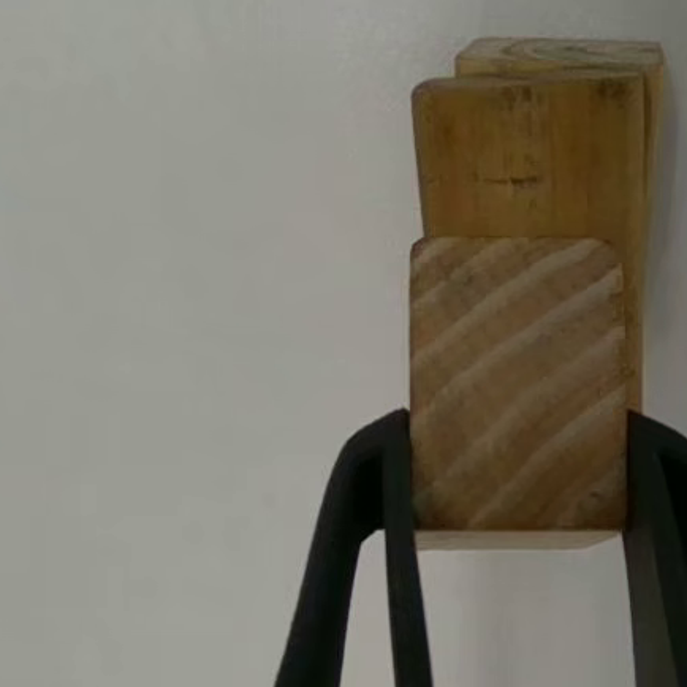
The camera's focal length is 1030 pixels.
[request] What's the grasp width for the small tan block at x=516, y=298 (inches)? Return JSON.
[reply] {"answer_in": 1.0}
